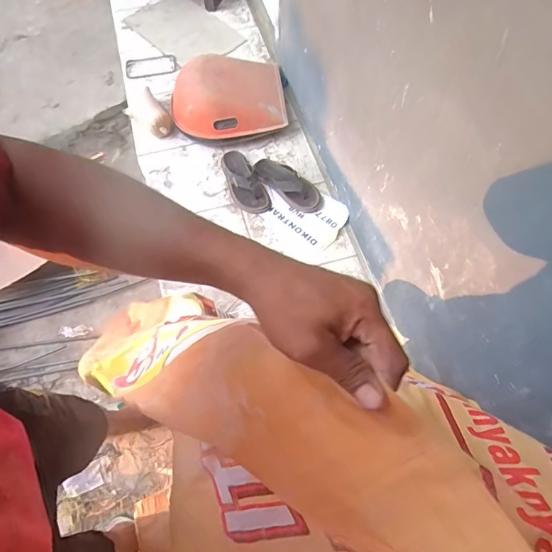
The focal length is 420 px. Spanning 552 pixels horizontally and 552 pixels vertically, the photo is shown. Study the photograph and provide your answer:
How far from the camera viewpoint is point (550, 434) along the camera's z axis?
0.670 metres

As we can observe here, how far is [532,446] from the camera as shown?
51.4cm

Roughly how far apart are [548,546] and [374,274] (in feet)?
2.809

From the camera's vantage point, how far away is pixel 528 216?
0.603 metres

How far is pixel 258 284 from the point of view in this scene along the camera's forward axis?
0.304m

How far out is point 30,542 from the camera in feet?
1.204

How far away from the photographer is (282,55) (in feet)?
5.520

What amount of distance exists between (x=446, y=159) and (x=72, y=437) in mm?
800

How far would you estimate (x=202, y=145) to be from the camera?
1531mm

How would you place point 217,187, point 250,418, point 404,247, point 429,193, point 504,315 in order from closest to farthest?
1. point 250,418
2. point 504,315
3. point 429,193
4. point 404,247
5. point 217,187

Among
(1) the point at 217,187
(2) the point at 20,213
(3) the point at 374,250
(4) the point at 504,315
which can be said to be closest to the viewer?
(2) the point at 20,213

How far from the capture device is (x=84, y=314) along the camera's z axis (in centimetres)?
148.9

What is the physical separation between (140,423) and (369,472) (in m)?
1.031

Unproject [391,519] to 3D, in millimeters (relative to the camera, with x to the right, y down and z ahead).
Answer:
(87, 185, 322)

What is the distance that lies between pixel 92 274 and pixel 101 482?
26.50 inches

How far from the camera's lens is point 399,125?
90.3 cm

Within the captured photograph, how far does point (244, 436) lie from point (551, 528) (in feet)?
1.077

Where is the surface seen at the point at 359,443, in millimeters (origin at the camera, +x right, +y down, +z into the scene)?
(64, 128, 325)

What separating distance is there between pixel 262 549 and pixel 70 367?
1.077 m

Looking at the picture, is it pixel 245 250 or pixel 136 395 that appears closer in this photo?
pixel 245 250

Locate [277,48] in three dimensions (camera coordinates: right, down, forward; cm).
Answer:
(0.7, -94.2, 176.1)

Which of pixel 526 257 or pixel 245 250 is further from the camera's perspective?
pixel 526 257

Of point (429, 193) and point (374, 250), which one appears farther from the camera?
point (374, 250)
